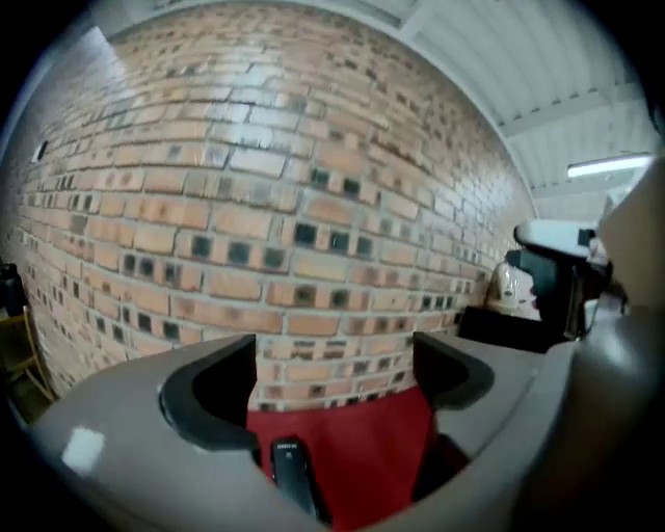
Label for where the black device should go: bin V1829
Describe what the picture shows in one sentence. A fisheye view past grey gripper jaws shows a small black device on a red surface in front of a brick wall, with a white ceiling and a lit light at the upper right.
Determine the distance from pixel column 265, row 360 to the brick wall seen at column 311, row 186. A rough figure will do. approximately 41 centimetres
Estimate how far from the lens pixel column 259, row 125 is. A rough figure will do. approximately 27 centimetres
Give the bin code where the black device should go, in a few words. Bin V1829
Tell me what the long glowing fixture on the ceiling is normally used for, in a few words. Lighting the room
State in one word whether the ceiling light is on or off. On
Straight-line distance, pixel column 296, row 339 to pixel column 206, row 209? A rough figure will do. approximately 34 centimetres
